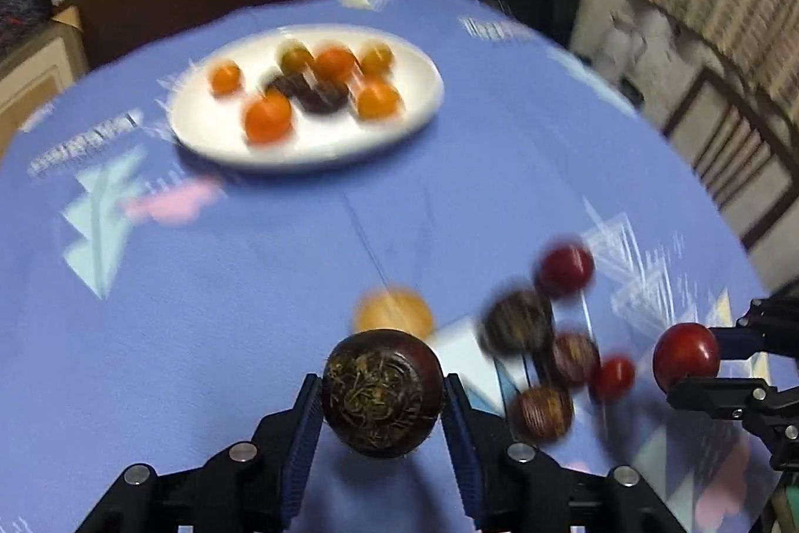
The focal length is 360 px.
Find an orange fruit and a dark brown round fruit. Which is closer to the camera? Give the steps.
Orange fruit: at (393, 310), depth ≈ 18.5 cm
Dark brown round fruit: at (383, 391), depth ≈ 10.4 cm
Depths: 10.4 < 18.5
Answer: dark brown round fruit
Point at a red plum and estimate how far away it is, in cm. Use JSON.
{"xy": [565, 269], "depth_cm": 20.8}
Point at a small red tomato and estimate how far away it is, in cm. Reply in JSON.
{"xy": [613, 378], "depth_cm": 18.3}
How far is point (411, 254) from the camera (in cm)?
23.6
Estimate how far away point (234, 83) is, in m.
0.294
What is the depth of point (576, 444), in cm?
18.4
